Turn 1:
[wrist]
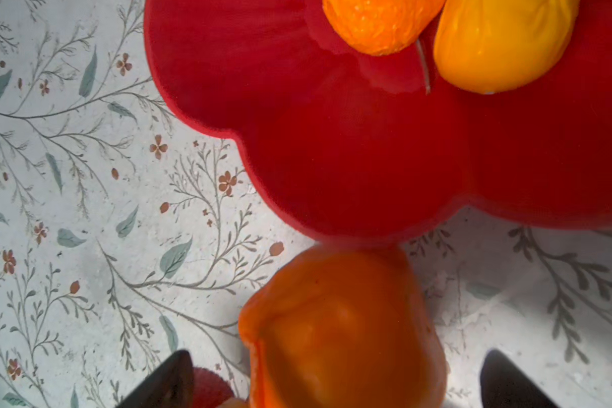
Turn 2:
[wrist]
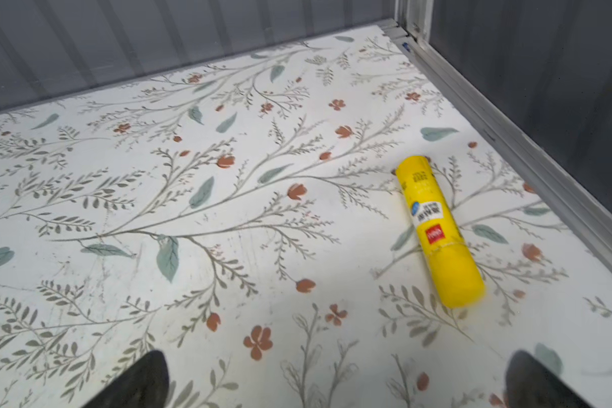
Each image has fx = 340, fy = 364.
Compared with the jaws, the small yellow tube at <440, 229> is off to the right.
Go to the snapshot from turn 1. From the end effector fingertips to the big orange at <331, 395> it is 0.7 centimetres.
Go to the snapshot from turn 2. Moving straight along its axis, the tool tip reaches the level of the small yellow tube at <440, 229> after 10.5 centimetres.
